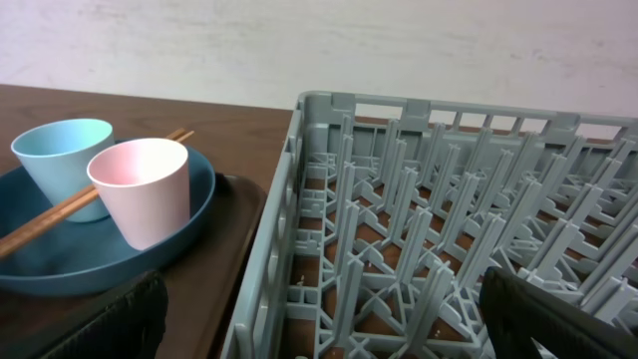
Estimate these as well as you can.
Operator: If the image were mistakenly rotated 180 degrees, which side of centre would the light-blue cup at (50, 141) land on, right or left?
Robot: Right.
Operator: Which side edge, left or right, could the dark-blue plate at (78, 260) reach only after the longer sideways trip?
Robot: Right.
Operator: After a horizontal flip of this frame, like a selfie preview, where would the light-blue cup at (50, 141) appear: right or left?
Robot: Right.
